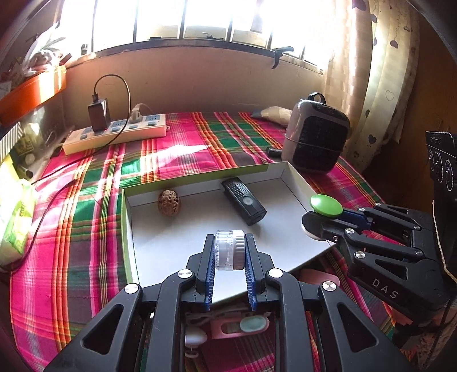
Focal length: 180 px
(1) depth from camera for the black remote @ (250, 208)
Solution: 20.2 centimetres, roughly.
